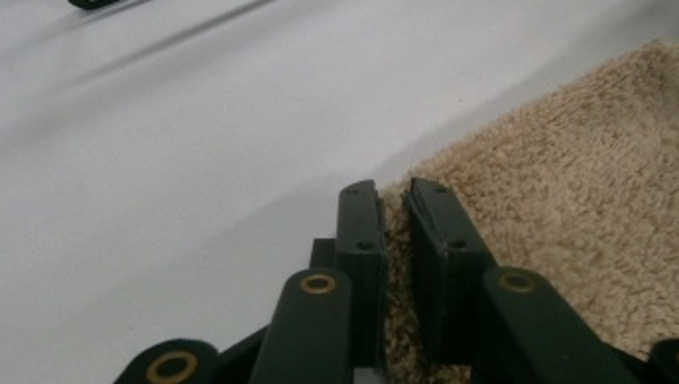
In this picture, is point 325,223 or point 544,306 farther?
point 325,223

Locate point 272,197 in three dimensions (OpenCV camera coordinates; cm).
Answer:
(-1.8, 0.2, 11.6)

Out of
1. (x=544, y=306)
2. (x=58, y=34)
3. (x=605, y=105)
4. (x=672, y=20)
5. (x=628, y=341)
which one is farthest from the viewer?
(x=672, y=20)

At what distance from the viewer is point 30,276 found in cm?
10.0

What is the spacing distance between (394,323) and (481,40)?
0.111 meters

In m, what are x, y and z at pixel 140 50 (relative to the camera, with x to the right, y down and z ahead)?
(-0.061, -0.043, 0.132)

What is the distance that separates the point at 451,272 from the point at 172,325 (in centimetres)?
6.7

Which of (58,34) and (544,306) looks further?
(58,34)

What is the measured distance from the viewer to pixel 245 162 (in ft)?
0.391

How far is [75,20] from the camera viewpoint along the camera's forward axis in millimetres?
133

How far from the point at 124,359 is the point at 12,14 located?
11.1 cm

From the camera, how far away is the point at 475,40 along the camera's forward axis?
0.151 meters

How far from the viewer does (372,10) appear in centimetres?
15.1

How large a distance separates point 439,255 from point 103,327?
7.8 centimetres

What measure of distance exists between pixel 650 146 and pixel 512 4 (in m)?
0.082

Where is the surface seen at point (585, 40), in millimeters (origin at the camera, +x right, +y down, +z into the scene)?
(93, -57, 158)

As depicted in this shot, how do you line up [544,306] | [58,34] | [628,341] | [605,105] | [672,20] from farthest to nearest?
[672,20], [58,34], [605,105], [628,341], [544,306]

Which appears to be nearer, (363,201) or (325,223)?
(363,201)

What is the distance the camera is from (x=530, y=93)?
0.143m

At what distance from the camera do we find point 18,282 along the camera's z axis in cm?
9.9

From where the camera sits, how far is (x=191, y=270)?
0.105 metres

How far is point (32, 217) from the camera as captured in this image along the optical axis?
0.106 metres

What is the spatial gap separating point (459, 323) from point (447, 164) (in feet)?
0.132
